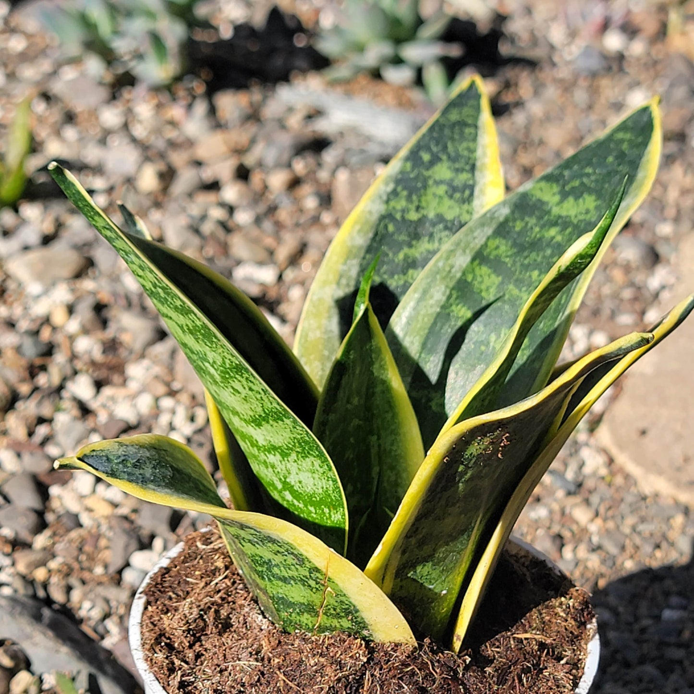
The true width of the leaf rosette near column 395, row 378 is 13.1 cm.
